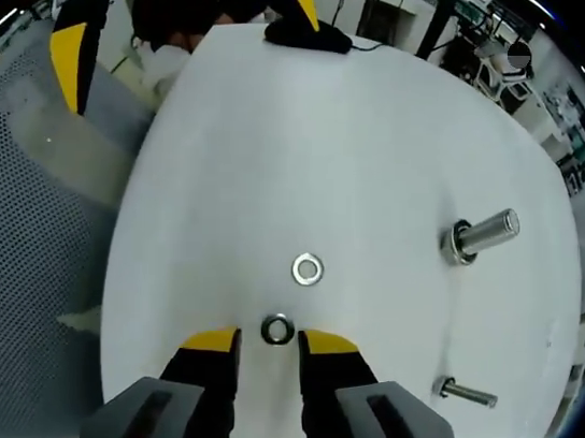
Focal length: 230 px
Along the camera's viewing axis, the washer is 12.4 centimeters out.
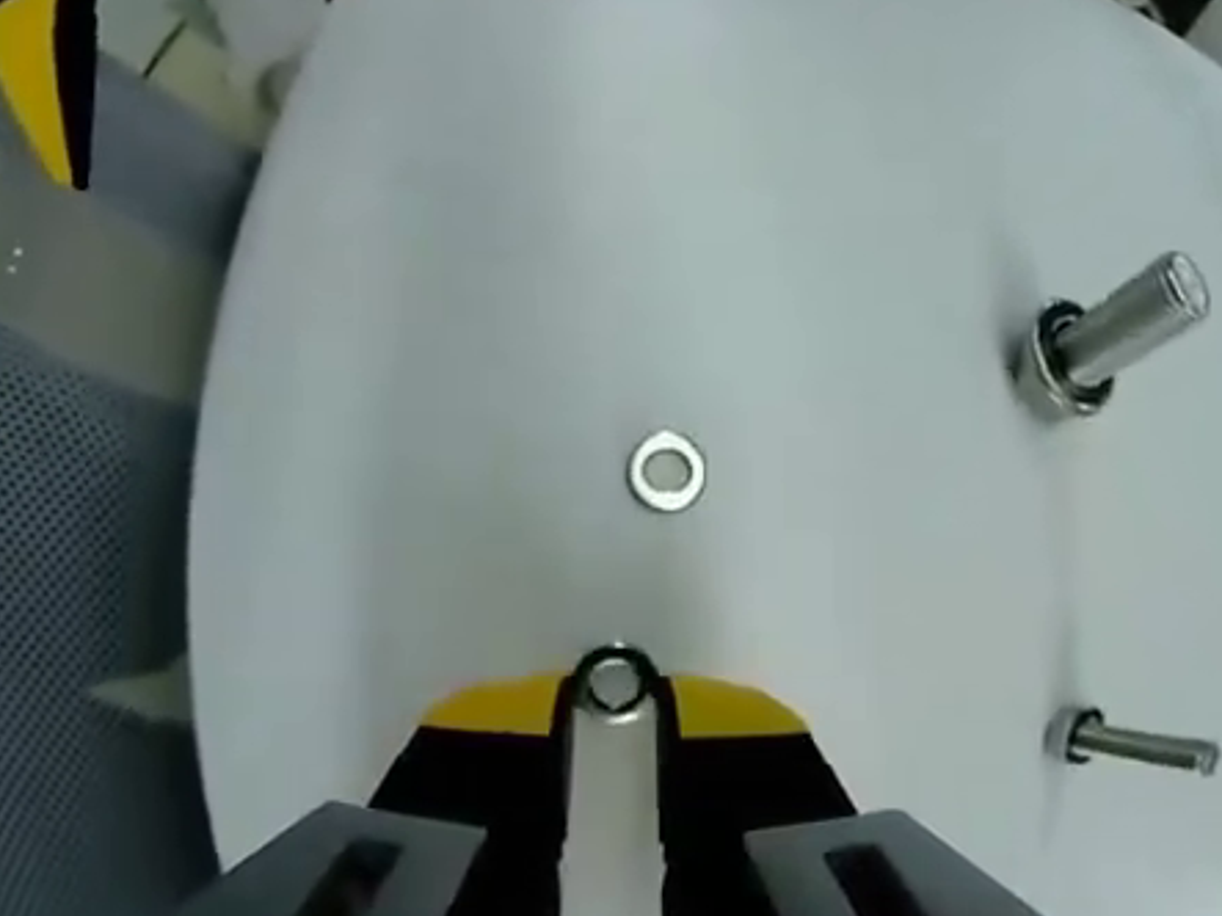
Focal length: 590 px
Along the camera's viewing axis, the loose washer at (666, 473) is 14.1 centimeters out.
